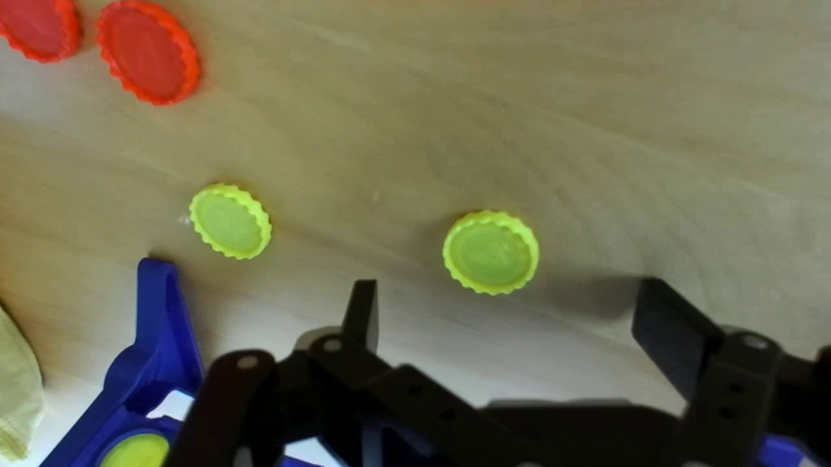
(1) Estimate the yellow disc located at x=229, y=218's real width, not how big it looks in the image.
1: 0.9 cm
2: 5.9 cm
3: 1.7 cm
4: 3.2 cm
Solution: 4: 3.2 cm
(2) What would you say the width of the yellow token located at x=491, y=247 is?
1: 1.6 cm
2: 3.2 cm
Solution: 2: 3.2 cm
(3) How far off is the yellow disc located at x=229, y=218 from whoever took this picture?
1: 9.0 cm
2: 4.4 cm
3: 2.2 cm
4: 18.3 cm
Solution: 4: 18.3 cm
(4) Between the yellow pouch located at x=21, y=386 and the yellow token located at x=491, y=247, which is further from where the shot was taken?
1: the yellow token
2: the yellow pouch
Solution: 2: the yellow pouch
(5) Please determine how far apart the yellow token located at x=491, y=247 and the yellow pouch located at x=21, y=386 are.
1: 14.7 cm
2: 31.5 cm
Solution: 2: 31.5 cm
